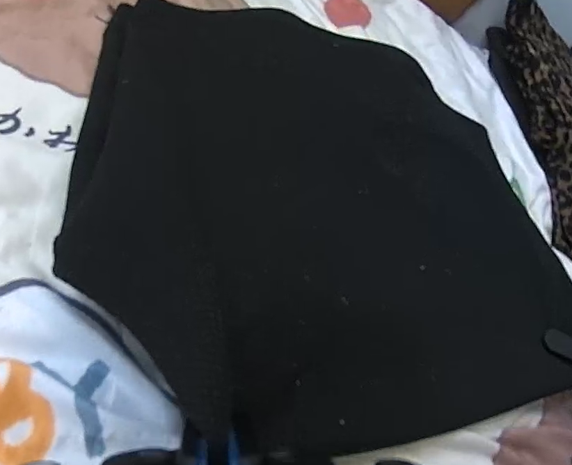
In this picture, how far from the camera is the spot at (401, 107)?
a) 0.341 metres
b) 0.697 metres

a

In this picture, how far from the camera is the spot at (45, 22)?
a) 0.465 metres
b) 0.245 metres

b

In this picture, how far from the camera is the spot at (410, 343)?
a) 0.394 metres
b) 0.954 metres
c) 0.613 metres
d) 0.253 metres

d

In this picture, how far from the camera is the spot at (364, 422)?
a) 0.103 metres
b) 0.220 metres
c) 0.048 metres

b

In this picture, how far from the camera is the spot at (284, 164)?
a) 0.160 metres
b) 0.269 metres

b

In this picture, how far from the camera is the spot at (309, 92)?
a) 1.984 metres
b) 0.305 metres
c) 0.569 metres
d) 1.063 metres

b

